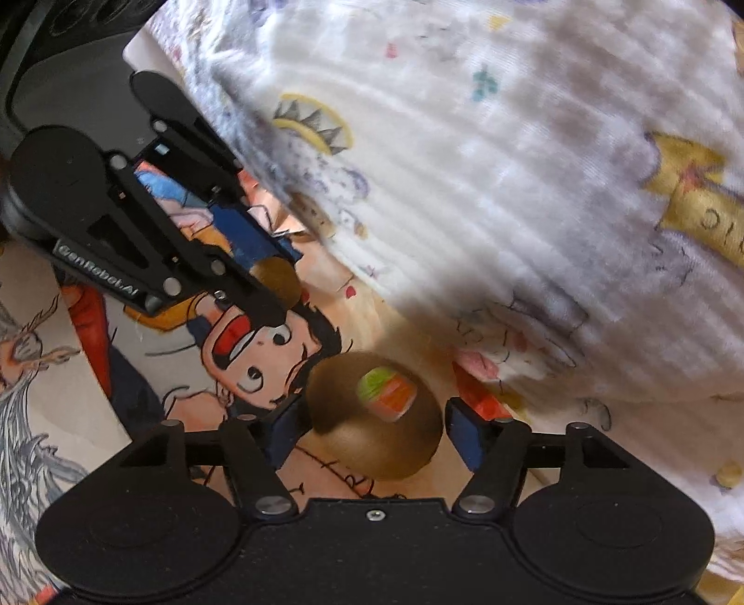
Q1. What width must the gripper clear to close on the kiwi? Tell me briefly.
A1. Around 5.7 centimetres across.

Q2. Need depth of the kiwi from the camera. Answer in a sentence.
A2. Its depth is about 11.9 centimetres.

